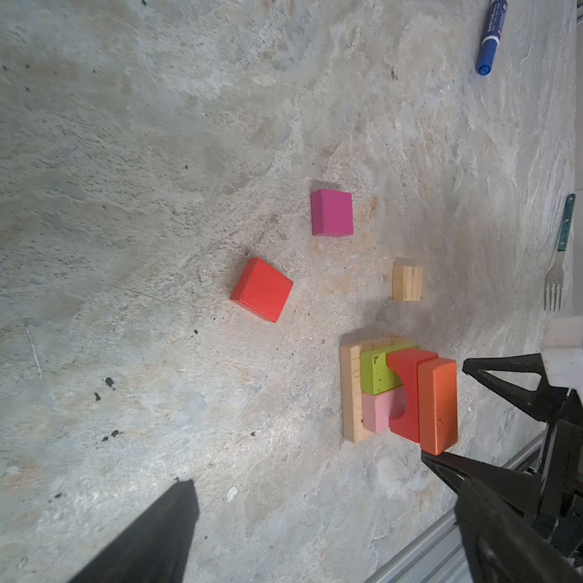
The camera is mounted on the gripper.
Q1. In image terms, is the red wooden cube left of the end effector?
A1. yes

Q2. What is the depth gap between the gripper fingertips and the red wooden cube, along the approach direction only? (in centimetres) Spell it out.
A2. thirteen centimetres

